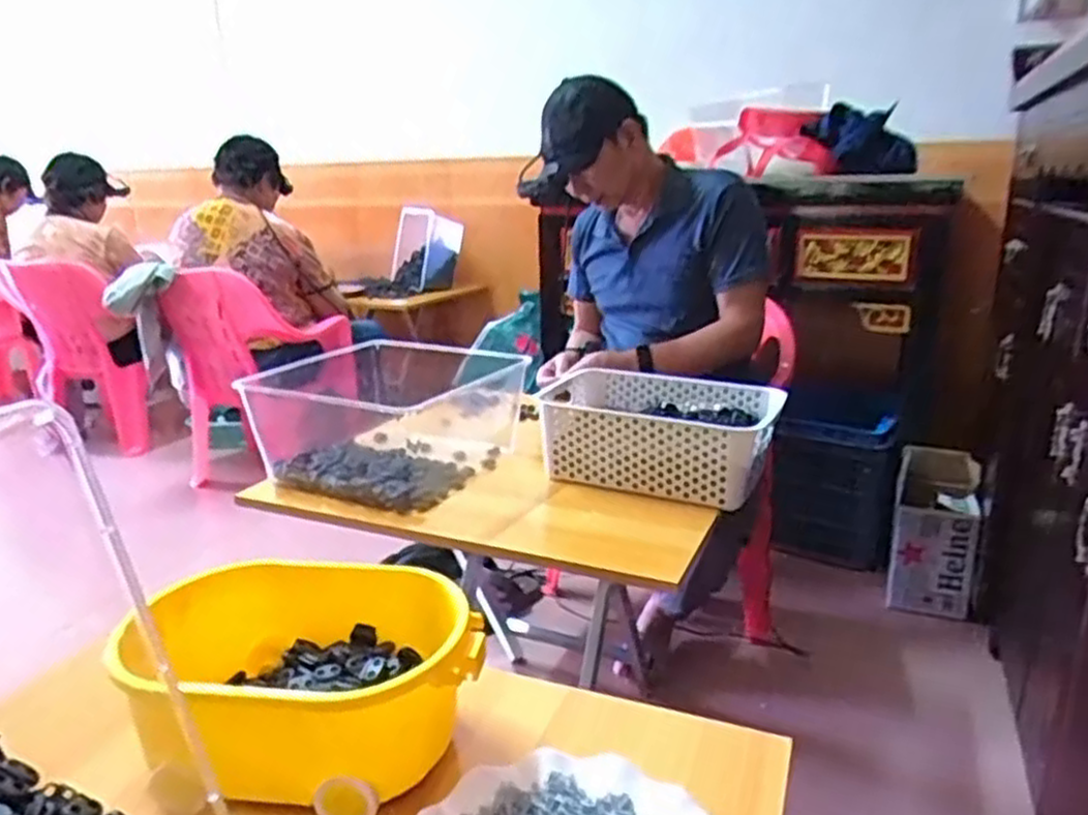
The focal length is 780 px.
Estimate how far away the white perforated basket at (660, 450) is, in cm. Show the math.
Edge pixels: (539, 419), (769, 449)
Physical size ~ 31.8 cm
Size in the image = sqrt((769 - 539)**2 + (449 - 419)**2) = 232 px
Depth = focal length * physical size / size in the image = 780 * 31.8 / 232 = 106.9 cm
